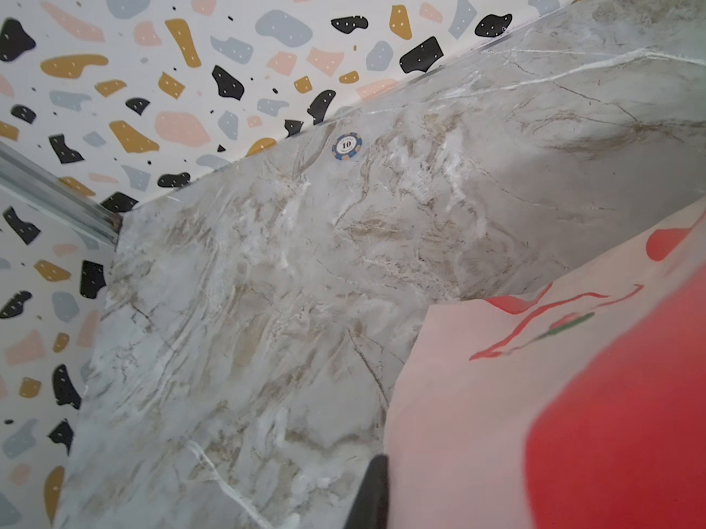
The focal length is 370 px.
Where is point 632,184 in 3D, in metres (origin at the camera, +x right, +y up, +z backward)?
(0.245, 0.066, -0.286)

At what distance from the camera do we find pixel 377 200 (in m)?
0.41

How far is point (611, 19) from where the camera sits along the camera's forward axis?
37.8 centimetres

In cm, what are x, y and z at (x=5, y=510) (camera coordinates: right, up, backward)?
(-35.0, -23.5, -42.9)

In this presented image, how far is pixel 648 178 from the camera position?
0.926 feet

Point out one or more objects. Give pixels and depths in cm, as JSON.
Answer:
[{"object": "chip", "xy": [347, 146], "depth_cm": 46.7}]

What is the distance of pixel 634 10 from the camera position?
14.55 inches

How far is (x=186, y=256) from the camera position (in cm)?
49.9

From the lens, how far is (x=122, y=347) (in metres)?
0.47

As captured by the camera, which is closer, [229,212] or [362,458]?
[362,458]

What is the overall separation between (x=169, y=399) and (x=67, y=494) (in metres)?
0.13

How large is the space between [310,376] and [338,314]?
59 mm

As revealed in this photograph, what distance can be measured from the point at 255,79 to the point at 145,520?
0.46 m

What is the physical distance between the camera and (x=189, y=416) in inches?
15.09

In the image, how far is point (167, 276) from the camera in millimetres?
496

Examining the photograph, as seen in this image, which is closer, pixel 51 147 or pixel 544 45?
pixel 544 45

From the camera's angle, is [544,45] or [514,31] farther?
[514,31]

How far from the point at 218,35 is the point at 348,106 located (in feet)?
0.56
